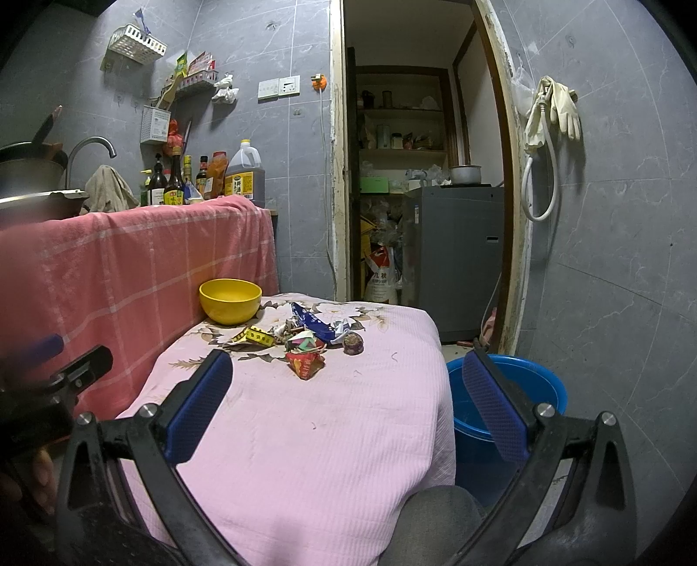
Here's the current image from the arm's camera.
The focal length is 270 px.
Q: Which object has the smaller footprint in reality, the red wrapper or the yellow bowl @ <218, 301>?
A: the red wrapper
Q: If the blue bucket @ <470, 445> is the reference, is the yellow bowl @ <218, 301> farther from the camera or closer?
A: farther
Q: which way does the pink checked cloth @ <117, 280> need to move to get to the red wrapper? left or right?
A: right
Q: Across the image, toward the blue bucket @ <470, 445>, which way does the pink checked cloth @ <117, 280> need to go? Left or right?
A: right
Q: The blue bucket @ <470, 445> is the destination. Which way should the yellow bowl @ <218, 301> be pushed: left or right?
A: right
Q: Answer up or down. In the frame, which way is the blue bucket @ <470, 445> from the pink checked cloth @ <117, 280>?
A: down
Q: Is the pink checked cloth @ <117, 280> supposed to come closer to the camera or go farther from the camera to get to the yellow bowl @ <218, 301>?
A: farther
